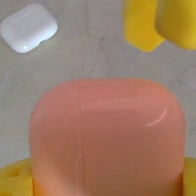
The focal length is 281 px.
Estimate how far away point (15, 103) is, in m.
0.287
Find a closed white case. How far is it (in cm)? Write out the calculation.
Pixel: (28, 27)
Edge pixels: (6, 42), (50, 13)
Apparent size = √((50 - 6)² + (42 - 13)²) = 53 px
Real size ≈ 5.9 cm
Depth = focal length × real size / apparent size = 281 × 5.9 / 53 = 31.3 cm
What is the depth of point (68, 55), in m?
0.322
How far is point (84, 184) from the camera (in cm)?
7.0
